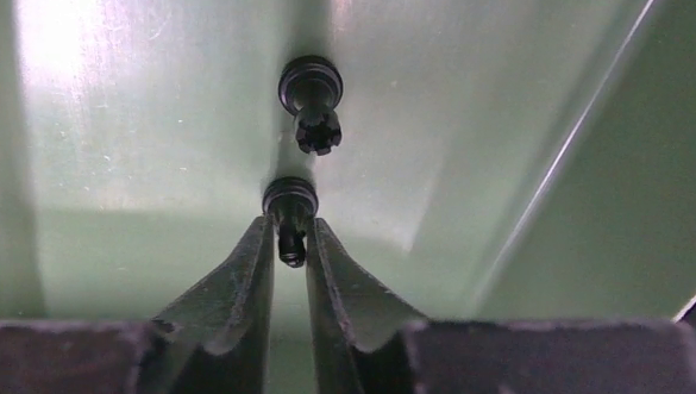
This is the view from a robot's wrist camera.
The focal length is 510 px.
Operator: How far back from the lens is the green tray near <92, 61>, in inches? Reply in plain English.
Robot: The green tray near <92, 61> appears at a camera distance of 5 in.
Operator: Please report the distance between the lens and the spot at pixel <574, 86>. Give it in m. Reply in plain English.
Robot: In camera coordinates, the spot at pixel <574, 86> has a depth of 0.15 m.
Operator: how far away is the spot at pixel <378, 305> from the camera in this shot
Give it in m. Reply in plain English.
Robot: From where the picture was taken, the spot at pixel <378, 305> is about 0.09 m away.
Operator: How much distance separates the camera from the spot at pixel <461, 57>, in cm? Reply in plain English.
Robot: The depth of the spot at pixel <461, 57> is 14 cm.
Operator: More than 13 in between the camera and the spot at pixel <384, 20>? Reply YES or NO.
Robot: NO
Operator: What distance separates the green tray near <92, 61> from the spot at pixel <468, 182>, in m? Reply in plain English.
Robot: The segment joining the green tray near <92, 61> and the spot at pixel <468, 182> has a length of 0.12 m.
